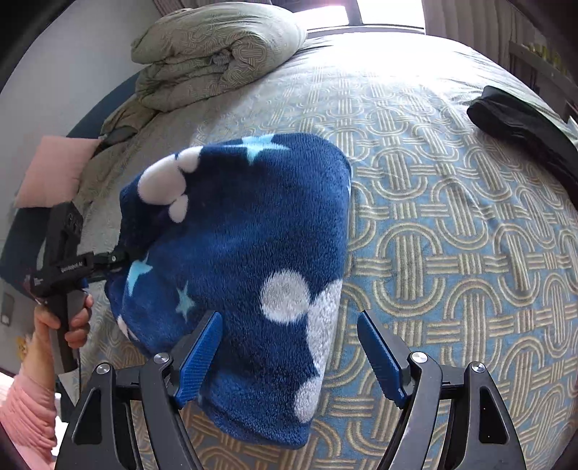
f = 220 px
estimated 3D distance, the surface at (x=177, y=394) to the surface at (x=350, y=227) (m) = 0.197
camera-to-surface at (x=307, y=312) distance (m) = 0.126
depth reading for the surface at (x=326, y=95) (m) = 0.362
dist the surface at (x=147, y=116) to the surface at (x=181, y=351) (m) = 1.100
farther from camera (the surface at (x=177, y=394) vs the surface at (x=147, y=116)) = surface at (x=147, y=116)
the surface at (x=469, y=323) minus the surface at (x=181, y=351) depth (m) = 0.056
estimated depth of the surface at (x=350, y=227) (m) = 0.212
